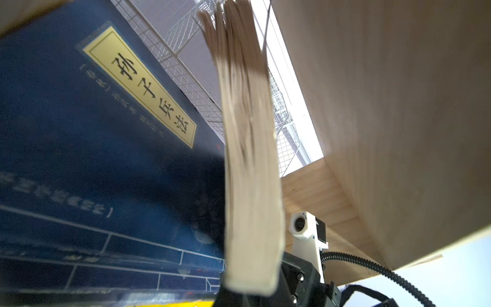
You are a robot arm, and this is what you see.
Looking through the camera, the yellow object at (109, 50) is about 0.102 metres away.
